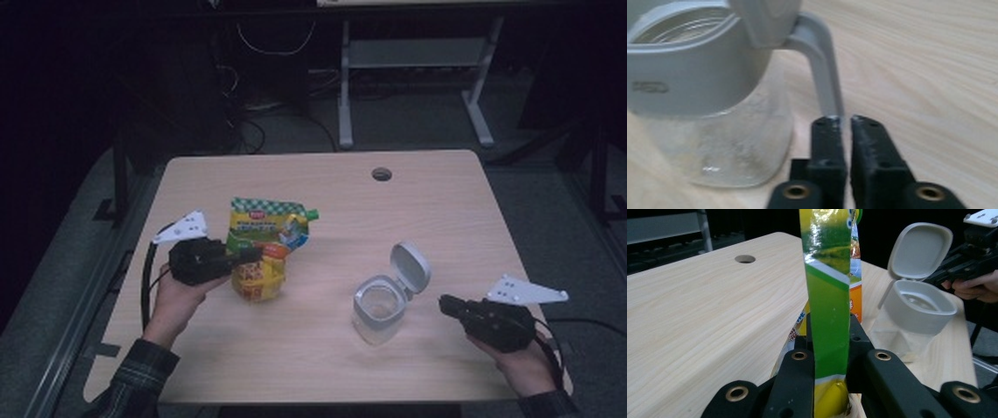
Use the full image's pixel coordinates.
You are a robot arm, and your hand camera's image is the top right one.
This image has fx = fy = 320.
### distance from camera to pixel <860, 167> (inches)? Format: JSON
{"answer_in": 3.2}

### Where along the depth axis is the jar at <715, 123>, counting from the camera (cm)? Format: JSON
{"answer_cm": 15.0}

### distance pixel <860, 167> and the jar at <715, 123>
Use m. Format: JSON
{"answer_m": 0.090}

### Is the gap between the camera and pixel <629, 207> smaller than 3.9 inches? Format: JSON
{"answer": false}

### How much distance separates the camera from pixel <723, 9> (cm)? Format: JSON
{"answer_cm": 17.8}

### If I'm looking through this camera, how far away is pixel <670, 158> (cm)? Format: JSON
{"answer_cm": 17.7}

